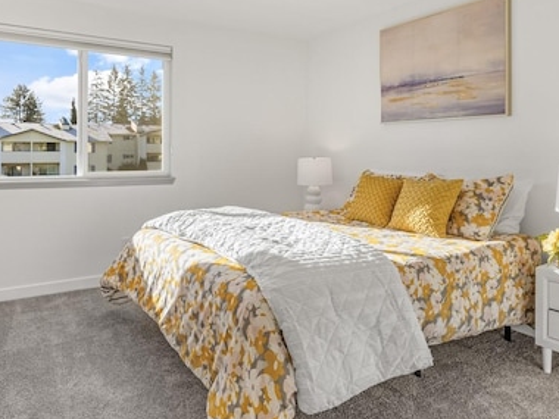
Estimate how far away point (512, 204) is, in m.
2.770
